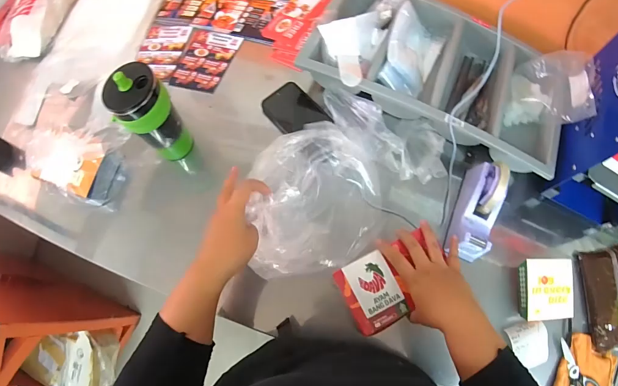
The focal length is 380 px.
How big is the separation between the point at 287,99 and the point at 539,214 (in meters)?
0.578

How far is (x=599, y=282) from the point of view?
0.562m

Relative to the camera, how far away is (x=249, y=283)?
735mm

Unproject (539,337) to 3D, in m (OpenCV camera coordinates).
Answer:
(0.410, 0.244, 0.537)

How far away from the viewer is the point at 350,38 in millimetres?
623

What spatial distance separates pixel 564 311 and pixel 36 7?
52.06 inches

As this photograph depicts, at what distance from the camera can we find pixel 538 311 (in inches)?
20.78

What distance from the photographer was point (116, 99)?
476 millimetres

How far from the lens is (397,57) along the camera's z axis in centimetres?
62.2

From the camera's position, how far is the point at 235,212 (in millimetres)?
486

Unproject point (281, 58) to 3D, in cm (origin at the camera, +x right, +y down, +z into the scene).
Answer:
(-5.6, -27.5, 72.9)

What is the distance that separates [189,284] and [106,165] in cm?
35.4

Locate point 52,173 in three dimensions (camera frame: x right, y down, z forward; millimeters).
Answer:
(-489, -53, 596)

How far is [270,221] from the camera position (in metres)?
0.583

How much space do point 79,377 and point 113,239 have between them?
780 millimetres

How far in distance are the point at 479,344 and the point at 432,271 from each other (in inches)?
5.29

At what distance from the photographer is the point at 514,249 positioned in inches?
38.35
